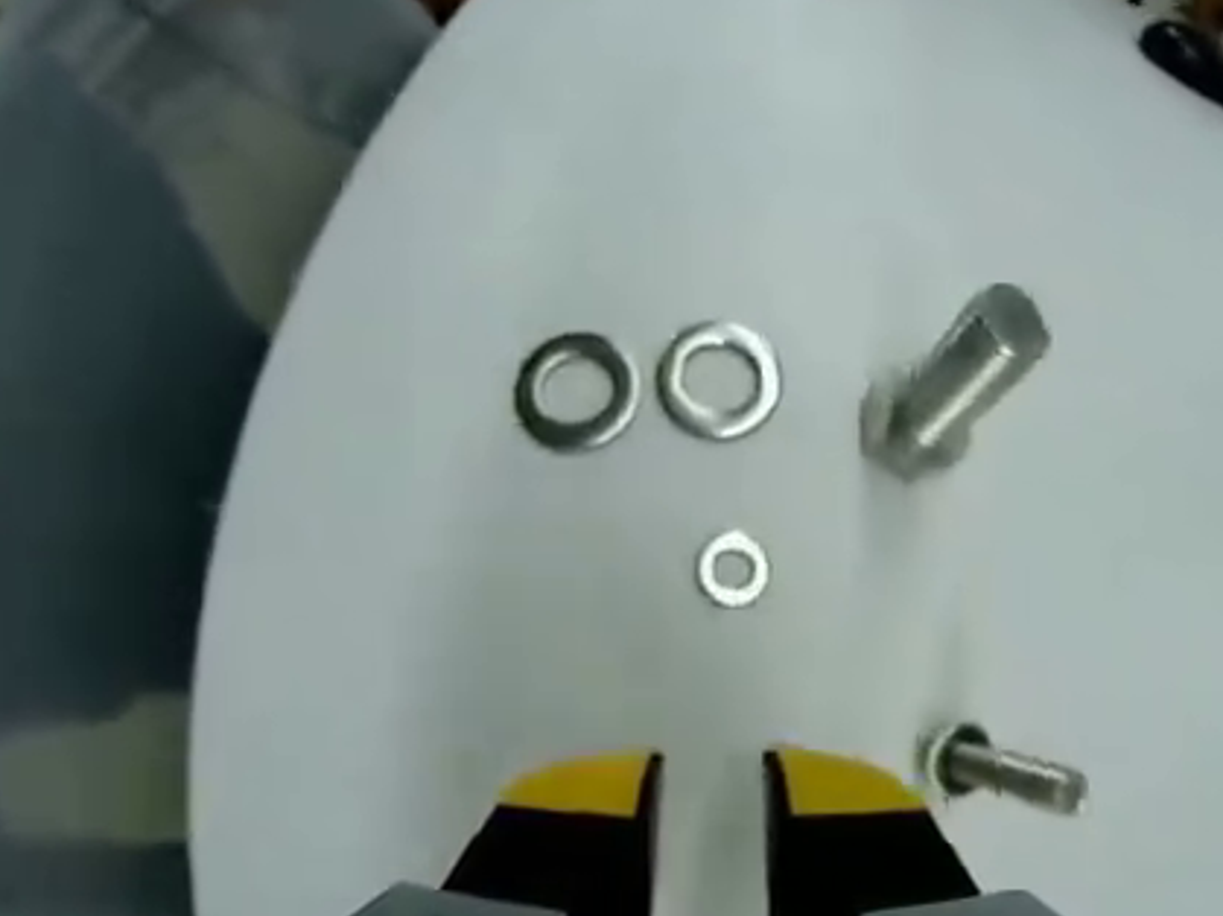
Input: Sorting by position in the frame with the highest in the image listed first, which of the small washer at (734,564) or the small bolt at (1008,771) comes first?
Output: the small washer
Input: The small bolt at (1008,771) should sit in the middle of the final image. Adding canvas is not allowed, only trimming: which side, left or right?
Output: left
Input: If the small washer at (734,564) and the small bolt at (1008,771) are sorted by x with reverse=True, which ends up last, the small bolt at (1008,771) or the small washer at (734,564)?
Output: the small washer
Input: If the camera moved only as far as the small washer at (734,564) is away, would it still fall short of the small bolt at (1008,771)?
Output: no
